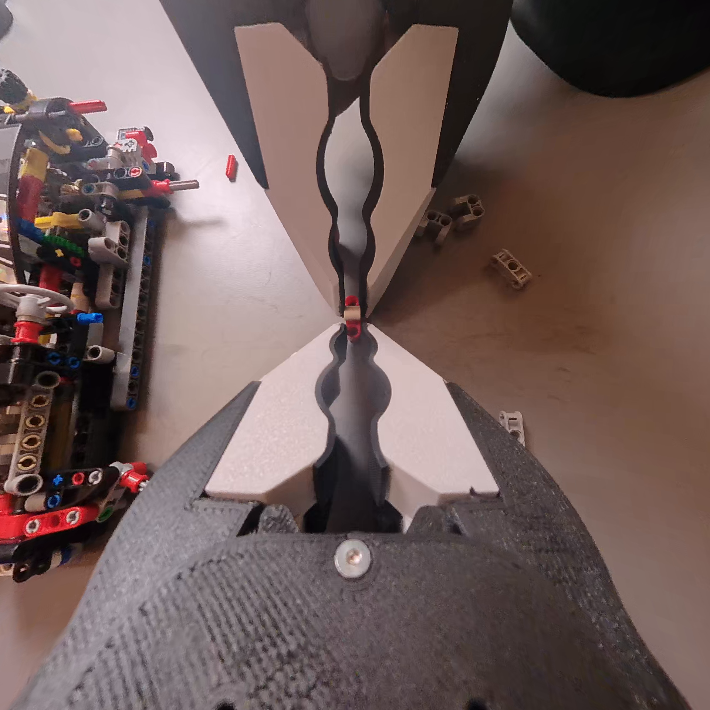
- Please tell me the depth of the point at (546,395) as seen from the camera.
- 5.8 in
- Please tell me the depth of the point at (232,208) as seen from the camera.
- 7.2 in
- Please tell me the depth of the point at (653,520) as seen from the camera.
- 5.2 in
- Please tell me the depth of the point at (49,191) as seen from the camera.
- 6.3 in
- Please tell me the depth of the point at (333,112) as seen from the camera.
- 3.8 in
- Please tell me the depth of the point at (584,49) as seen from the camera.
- 7.2 in
